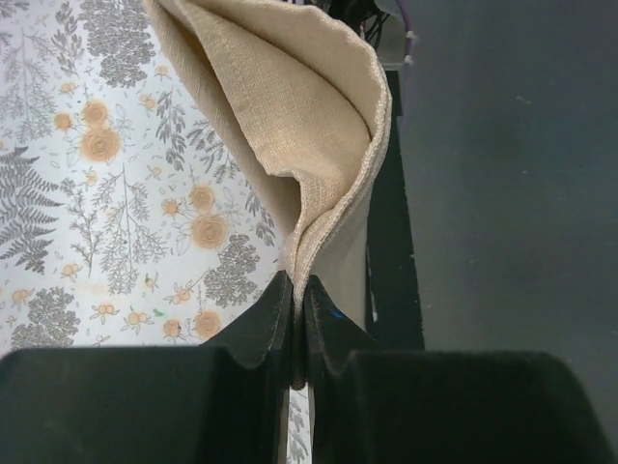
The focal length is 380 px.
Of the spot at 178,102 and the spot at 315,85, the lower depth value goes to the spot at 315,85.
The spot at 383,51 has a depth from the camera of 49.7 cm.
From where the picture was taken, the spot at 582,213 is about 47.6 cm away.
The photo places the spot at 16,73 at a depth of 46.4 cm.
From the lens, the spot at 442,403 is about 3.0 cm away.
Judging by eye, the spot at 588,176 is 48.6 cm from the camera.
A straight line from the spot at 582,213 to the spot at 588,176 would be 5.2 cm long.
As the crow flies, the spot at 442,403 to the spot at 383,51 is 54.1 cm.
